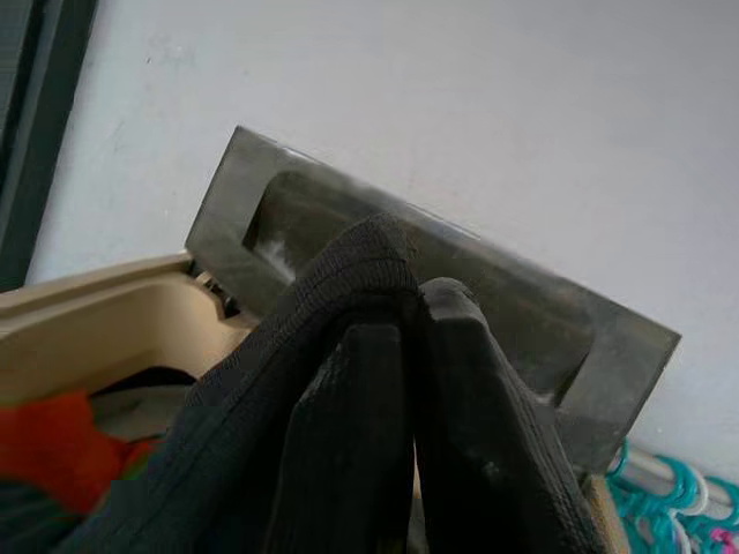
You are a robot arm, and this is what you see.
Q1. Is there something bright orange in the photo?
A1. Yes, there is something bright orange at the lower left.

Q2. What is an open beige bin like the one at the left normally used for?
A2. It is normally used for holding or storing things.

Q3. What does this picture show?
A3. A dark, fabric-like gripper reaches toward a grey rectangular panel with a recessed middle on a pale surface, with a beige bin holding colourful items at the left and turquoise loops on a rod at the lower right.

Q4. How far is point (637, 316) from point (373, 104) in centimeters? Tell me briefly.
A4. roughly 37.8 centimetres

Q5. How far off is the point near (508, 306) from point (555, 130) in centimeters? Tell me briefly.
A5. 24.2 centimetres

Q6. Is point (373, 104) set back farther from the camera than the point near (508, 306)? (Y/N)
A6. Y

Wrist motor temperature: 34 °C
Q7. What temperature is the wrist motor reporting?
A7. 34 °C

